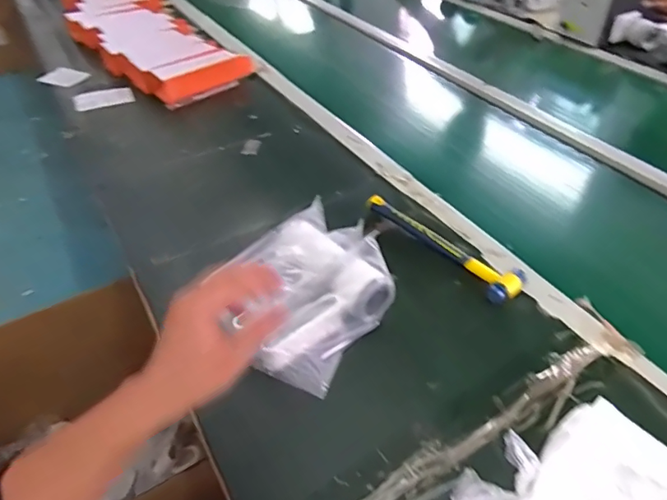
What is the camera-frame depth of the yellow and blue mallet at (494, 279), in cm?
68.8
